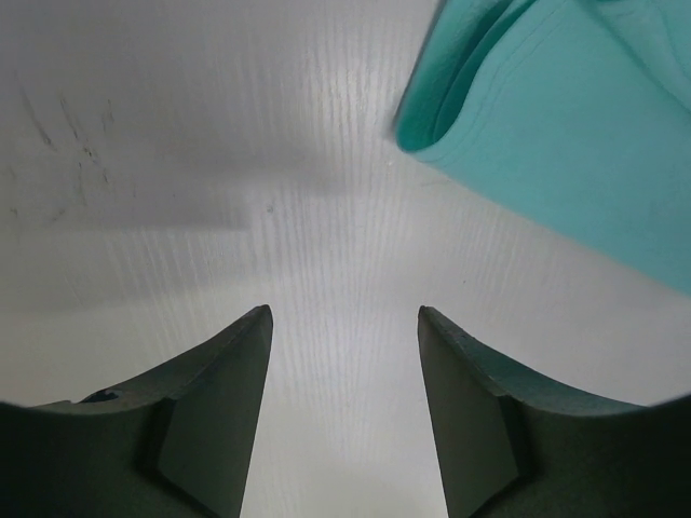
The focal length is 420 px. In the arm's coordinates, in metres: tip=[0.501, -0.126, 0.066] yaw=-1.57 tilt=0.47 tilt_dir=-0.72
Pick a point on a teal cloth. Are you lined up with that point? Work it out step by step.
Teal cloth: at (551, 105)
Going straight down, the gripper lands at: (311, 254)
Error right in the picture ≈ 0.102 m
Error up in the picture ≈ 0.059 m
Picture right, in the arm's axes = (cos(yaw), sin(yaw)) = (cos(-1.57), sin(-1.57)) = (0.001, -1.000)
Picture up, in the arm's axes = (-sin(yaw), cos(yaw)) = (1.000, 0.001)
Move = error right × picture right + error up × picture up = 0.102 × (0.001, -1.000) + 0.059 × (1.000, 0.001) = (0.059, -0.102) m
New position = tip + move = (0.501, -0.126) + (0.059, -0.102) = (0.560, -0.228) m
Length of the move = √(0.059² + (-0.102)²) = 0.118 m
Lined up (within 0.02 m)? 0.118 ≥ 0.02, so no
